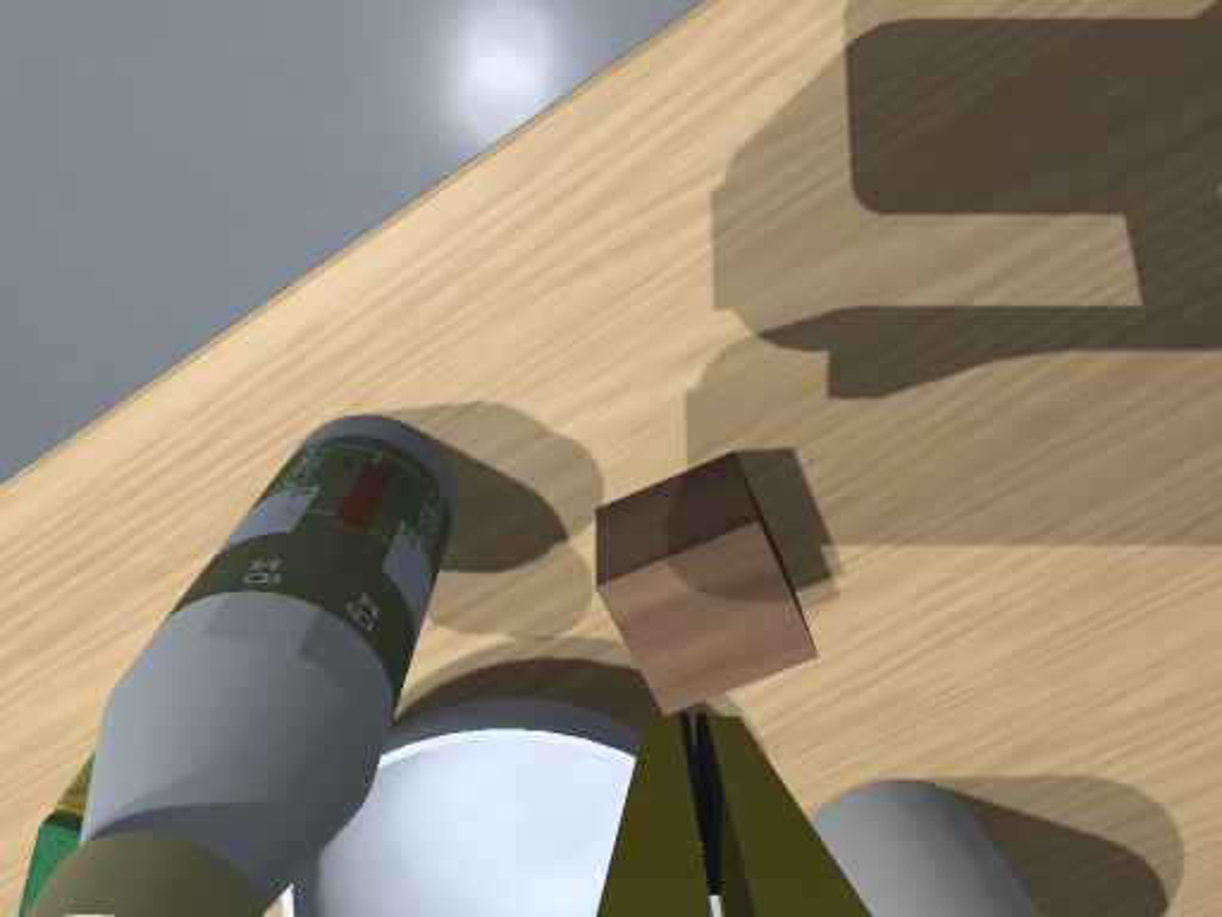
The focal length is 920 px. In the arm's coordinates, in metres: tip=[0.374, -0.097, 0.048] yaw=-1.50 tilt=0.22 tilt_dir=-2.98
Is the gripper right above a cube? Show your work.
Cube: pixel (698, 586)
Where the gripper would land: (643, 396)
Gap right in the image ~ 0.012 m
Gap up in the image ~ -0.033 m
Image right, in the arm's axes = (cos(yaw), sin(yaw)) = (cos(-1.50), sin(-1.50)) = (0.071, -0.997)
Image up, in the arm's axes = (-sin(yaw), cos(yaw)) = (0.997, 0.071)
Move = gap right * image right + gap up * image up = 0.012 * (0.071, -0.997) + (-0.033) * (0.997, 0.071) = (-0.032, -0.014) m
Target = tip + move = (0.374, -0.097) + (-0.032, -0.014) = (0.342, -0.111) m
Length of the move = sqrt((-0.032)**2 + (-0.014)**2) = 0.035 m
Lined up (within 0.02 m)? 0.035 >= 0.02, so no
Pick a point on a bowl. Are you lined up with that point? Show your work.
Bowl: pixel (480, 817)
Where the gripper would land: (643, 396)
Gap right in the image ~ -0.050 m
Gap up in the image ~ -0.143 m
Image right, in the arm's axes = (cos(yaw), sin(yaw)) = (cos(-1.50), sin(-1.50)) = (0.071, -0.997)
Image up, in the arm's axes = (-sin(yaw), cos(yaw)) = (0.997, 0.071)
Move = gap right * image right + gap up * image up = -0.050 * (0.071, -0.997) + (-0.143) * (0.997, 0.071) = (-0.146, 0.040) m
Target = tip + move = (0.374, -0.097) + (-0.146, 0.040) = (0.228, -0.057) m
Length of the move = sqrt((-0.146)**2 + 0.040**2) = 0.151 m
Lined up (within 0.02 m)? 0.151 >= 0.02, so no
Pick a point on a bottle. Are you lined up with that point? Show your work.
Bottle: pixel (266, 686)
Where the gripper would land: (643, 396)
Gap right in the image ~ -0.066 m
Gap up in the image ~ -0.009 m
Image right, in the arm's axes = (cos(yaw), sin(yaw)) = (cos(-1.50), sin(-1.50)) = (0.071, -0.997)
Image up, in the arm's axes = (-sin(yaw), cos(yaw)) = (0.997, 0.071)
Move = gap right * image right + gap up * image up = -0.066 * (0.071, -0.997) + (-0.009) * (0.997, 0.071) = (-0.014, 0.065) m
Target = tip + move = (0.374, -0.097) + (-0.014, 0.065) = (0.360, -0.032) m
Length of the move = sqrt((-0.014)**2 + 0.065**2) = 0.066 m
Lined up (within 0.02 m)? 0.066 >= 0.02, so no
